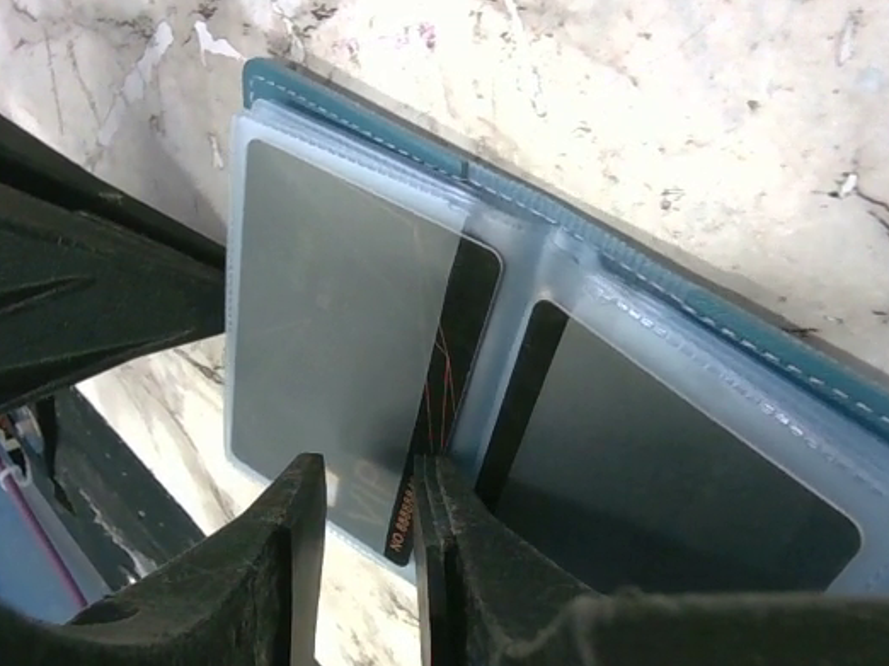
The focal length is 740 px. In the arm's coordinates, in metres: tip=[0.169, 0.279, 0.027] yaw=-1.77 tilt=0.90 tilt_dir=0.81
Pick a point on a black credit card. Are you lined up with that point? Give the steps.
Black credit card: pixel (624, 482)
Spot straight below the gripper: (390, 457)
Offset right in the picture ≈ 0.051 m
Offset up in the picture ≈ 0.016 m, ignoring height (the point only appears below the landing spot because of the viewpoint)
Picture right, in the arm's axes = (cos(yaw), sin(yaw)) = (cos(-1.77), sin(-1.77)) = (-0.198, -0.980)
Picture up, in the arm's axes = (-sin(yaw), cos(yaw)) = (0.980, -0.198)
Move = offset right · picture right + offset up · picture up = 0.051 · (-0.198, -0.980) + 0.016 · (0.980, -0.198) = (0.006, -0.053) m
New position = tip + move = (0.169, 0.279) + (0.006, -0.053) = (0.175, 0.226) m
Length of the move = √(0.006² + (-0.053)²) = 0.053 m
Lined up (within 0.02 m)? 0.053 ≥ 0.02, so no
